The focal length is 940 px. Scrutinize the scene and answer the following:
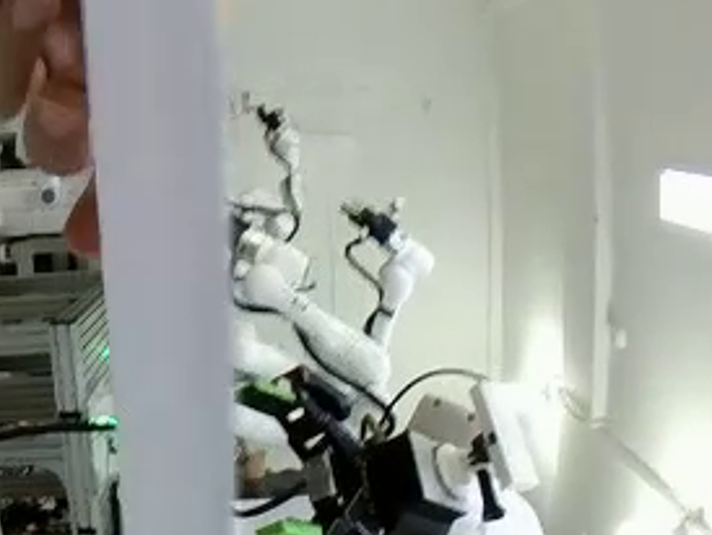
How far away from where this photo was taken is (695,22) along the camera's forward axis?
3094 mm

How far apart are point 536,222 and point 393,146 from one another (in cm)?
93.5

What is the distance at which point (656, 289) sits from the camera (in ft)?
11.590

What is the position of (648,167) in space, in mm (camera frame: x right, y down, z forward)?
(1145, -408, 3549)

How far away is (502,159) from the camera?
527.5cm

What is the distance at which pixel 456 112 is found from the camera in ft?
17.249

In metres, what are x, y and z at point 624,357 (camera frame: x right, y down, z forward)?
(1.129, 0.344, 3.805)

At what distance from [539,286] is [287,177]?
1.404 meters

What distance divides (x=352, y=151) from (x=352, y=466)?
465.0 cm

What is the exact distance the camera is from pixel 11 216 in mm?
3966

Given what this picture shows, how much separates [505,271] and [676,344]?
2.054m

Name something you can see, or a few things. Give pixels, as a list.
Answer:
- sheet [162, 250]

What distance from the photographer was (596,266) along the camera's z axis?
4.102 m

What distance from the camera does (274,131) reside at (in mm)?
4645

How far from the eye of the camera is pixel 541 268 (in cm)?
476.8
